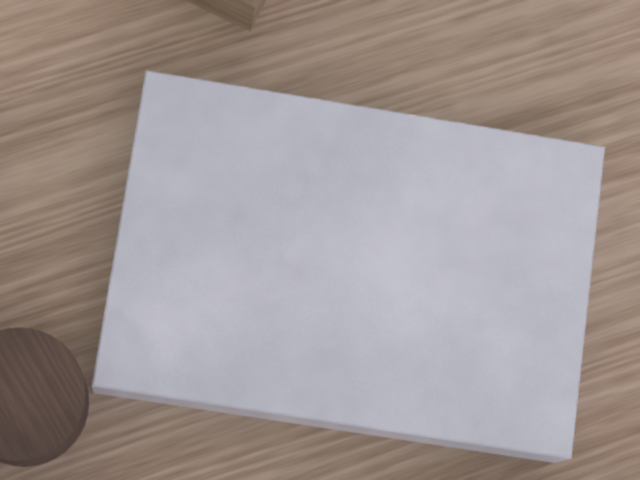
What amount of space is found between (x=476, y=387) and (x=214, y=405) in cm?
11.4

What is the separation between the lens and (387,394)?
0.70m

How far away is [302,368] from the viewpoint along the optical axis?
697 mm

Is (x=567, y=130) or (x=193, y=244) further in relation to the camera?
(x=567, y=130)

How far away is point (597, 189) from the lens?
0.73m

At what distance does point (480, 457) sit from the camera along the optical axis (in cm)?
72.9

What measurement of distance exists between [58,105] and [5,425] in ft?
0.52

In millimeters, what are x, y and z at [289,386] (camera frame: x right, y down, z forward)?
(-13, 63, 695)

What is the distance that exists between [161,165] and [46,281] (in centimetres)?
7.6

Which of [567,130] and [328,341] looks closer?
[328,341]

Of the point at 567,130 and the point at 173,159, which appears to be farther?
the point at 567,130

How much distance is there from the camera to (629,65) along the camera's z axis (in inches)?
30.43

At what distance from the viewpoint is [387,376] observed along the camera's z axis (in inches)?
27.57

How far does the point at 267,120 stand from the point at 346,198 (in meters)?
0.05

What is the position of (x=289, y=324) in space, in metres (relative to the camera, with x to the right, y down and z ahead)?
(-0.013, 0.037, 0.700)

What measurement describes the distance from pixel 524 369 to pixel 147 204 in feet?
0.59

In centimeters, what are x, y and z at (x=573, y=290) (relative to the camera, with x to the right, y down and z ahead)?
(11.3, 2.2, 71.6)

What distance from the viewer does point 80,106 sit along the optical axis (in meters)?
0.74

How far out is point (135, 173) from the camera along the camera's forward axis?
0.71 m

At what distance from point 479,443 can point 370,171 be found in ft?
0.42

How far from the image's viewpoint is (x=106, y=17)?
0.75 meters
